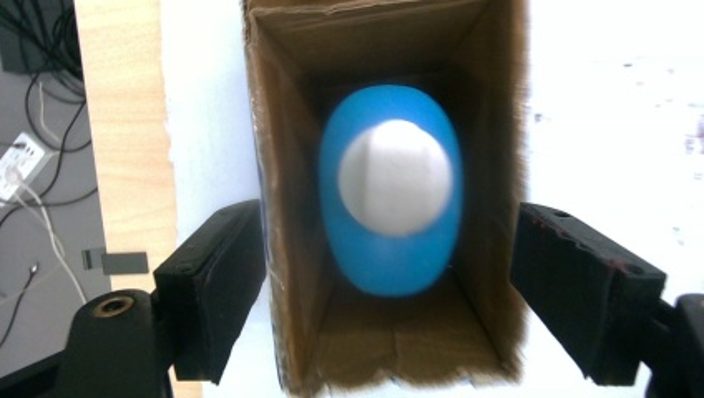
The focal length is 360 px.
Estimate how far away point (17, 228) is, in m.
1.098
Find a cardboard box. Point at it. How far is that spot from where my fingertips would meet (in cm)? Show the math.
Where the fingertips would meet: pixel (382, 223), depth ≈ 11.4 cm
Cardboard box: pixel (329, 45), depth ≈ 17.3 cm
Forward = object depth - fingertip depth = 17.3 - 11.4 = 5.9 cm
Right of the fingertips ≈ -2.0 cm
Down from the fingertips ≈ -8.2 cm
Total distance = √(forward² + right² + down²) = √(5.9² + (-2.0)² + (-8.2)²) = 10.3 cm
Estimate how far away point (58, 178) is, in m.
1.073
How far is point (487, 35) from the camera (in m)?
0.147
